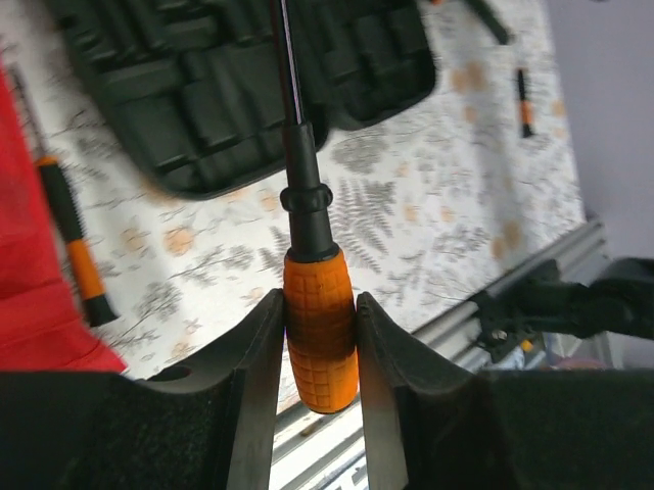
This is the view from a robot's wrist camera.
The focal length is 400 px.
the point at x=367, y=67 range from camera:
33.6cm.
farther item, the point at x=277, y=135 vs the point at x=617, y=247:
The point at x=617, y=247.
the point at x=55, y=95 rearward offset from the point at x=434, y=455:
17.0cm.
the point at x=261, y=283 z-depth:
28.8cm.
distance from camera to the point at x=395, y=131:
38.6cm.
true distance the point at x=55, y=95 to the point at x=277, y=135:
13.6cm.
